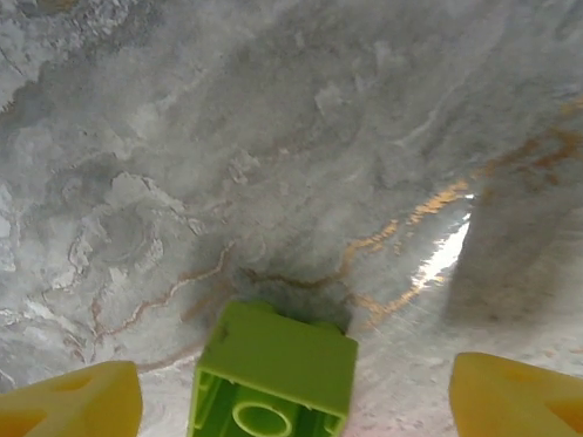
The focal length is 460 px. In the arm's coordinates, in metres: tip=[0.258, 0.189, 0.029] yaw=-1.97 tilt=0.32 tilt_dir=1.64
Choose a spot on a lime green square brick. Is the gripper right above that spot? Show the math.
Lime green square brick: pixel (271, 395)
Spot straight below the gripper: (295, 379)
Offset right in the image ≈ -0.005 m
Offset up in the image ≈ -0.004 m
Image right, in the arm's axes = (cos(yaw), sin(yaw)) = (cos(-1.97), sin(-1.97)) = (-0.389, -0.921)
Image up, in the arm's axes = (-sin(yaw), cos(yaw)) = (0.921, -0.389)
Move = offset right · image right + offset up · image up = -0.005 · (-0.389, -0.921) + (-0.004) · (0.921, -0.389) = (-0.002, 0.006) m
New position = tip + move = (0.258, 0.189) + (-0.002, 0.006) = (0.256, 0.195) m
Length of the move = √((-0.002)² + 0.006²) = 0.006 m
Lined up (within 0.02 m)? 0.006 < 0.02, so yes
